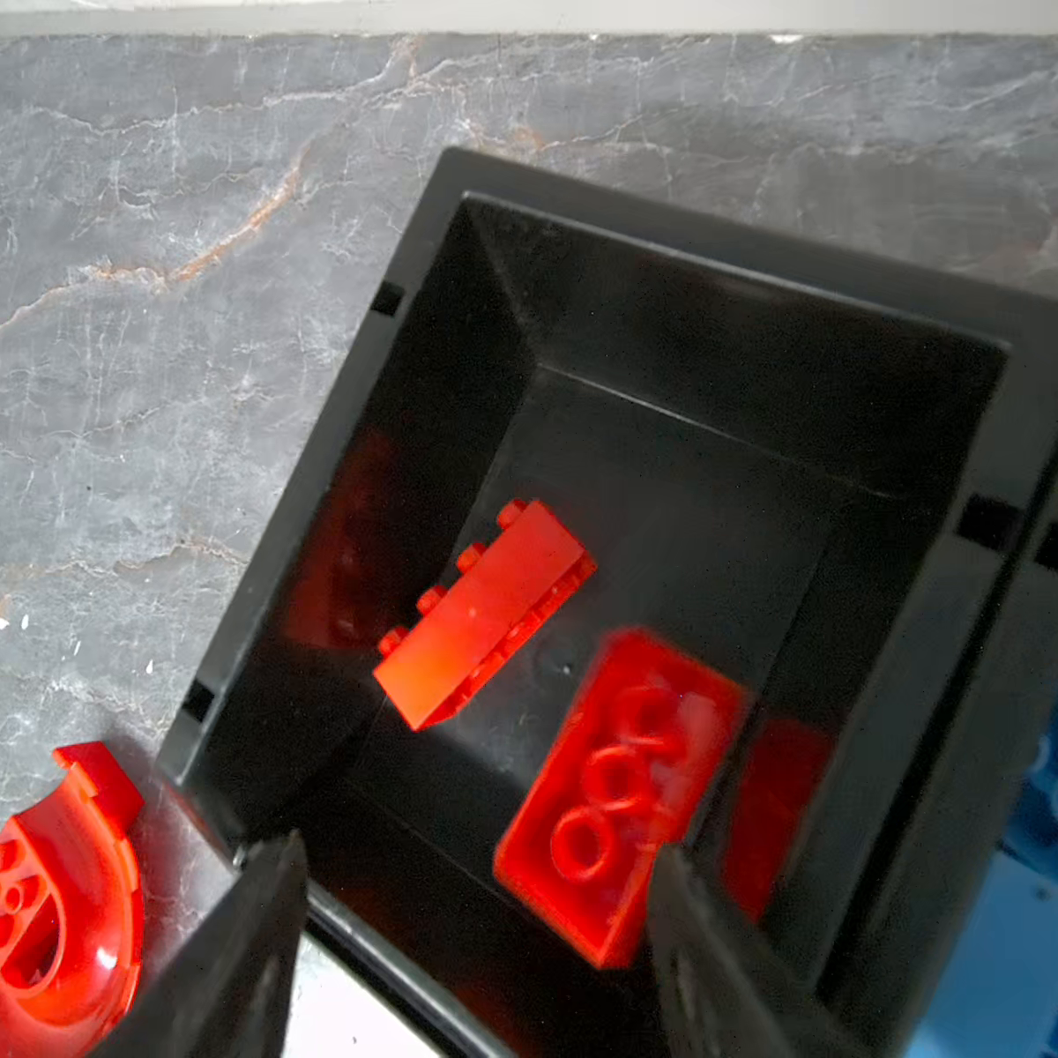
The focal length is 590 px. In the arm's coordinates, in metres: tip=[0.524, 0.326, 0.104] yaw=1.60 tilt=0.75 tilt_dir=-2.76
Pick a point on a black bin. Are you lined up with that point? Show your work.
Black bin: pixel (782, 416)
Where the gripper would land if lowered straight down: (537, 804)
Offset right in the picture ≈ 0.063 m
Offset up in the picture ≈ 0.084 m
Picture right, in the arm's axes = (cos(yaw), sin(yaw)) = (cos(1.60), sin(1.60)) = (-0.029, 1.000)
Picture up, in the arm's axes = (-sin(yaw), cos(yaw)) = (-1.000, -0.029)
Move = offset right * picture right + offset up * picture up = 0.063 * (-0.029, 1.000) + 0.084 * (-1.000, -0.029) = (-0.086, 0.061) m
Target = tip + move = (0.524, 0.326) + (-0.086, 0.061) = (0.438, 0.387) m
Distance to move = sqrt((-0.086)^2 + 0.061^2) = 0.105 m
Lined up (within 0.02 m)? 0.105 >= 0.02, so no
